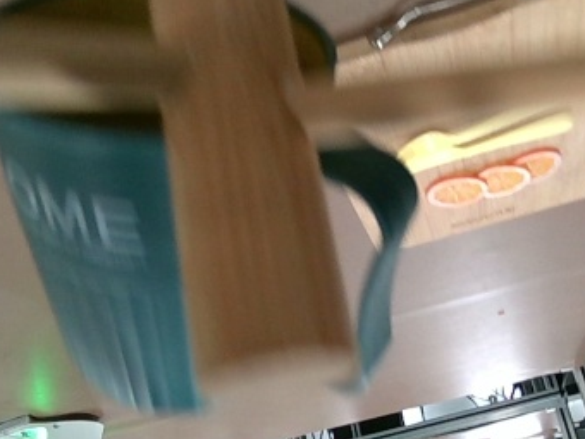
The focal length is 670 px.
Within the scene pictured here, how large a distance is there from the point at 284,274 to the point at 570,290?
103.6cm

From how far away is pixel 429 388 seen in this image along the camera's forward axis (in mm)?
1487

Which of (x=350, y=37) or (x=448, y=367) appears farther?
(x=448, y=367)

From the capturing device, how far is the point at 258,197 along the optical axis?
0.326 ft

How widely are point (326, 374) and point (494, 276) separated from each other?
86.3 cm

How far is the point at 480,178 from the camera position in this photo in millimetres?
616

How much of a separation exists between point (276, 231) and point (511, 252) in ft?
2.62

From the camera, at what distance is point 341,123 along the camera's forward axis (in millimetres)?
107

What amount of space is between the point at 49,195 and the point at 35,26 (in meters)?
0.04

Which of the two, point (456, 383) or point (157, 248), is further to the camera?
point (456, 383)

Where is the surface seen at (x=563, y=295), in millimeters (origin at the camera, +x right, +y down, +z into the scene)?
(443, 122, 1046)

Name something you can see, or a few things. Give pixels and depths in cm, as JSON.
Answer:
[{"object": "cup", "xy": [88, 221], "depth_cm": 14.3}]

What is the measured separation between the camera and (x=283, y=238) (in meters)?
0.10

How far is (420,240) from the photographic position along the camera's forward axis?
729mm

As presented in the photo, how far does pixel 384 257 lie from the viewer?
0.16m

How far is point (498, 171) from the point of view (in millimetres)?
610

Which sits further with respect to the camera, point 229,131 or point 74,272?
point 74,272

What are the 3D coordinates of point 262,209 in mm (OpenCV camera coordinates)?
(-4, -1, 98)
